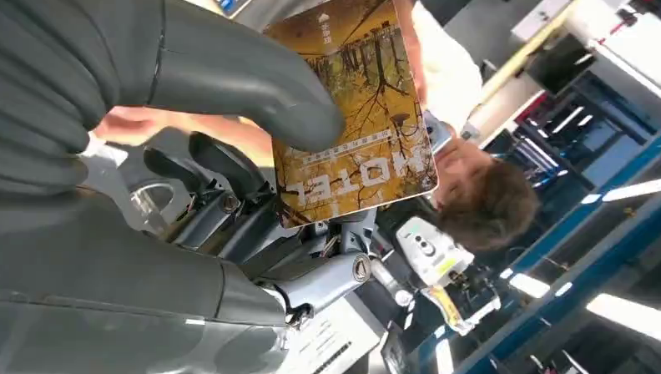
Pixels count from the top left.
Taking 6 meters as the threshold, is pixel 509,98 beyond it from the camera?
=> No.
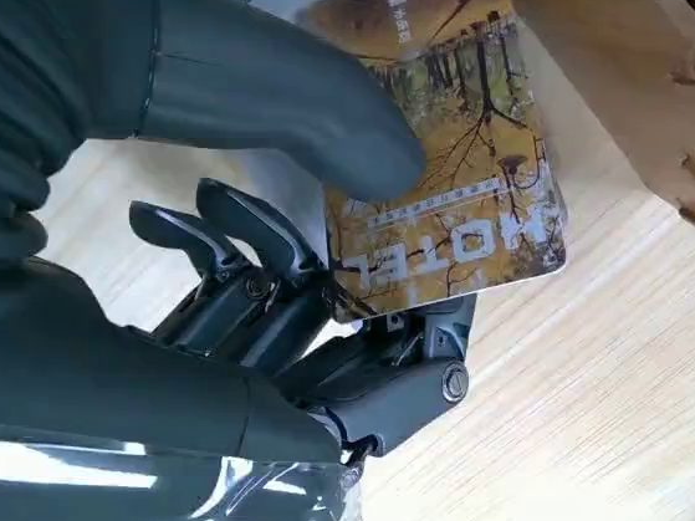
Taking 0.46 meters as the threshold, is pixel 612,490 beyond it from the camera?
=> No.
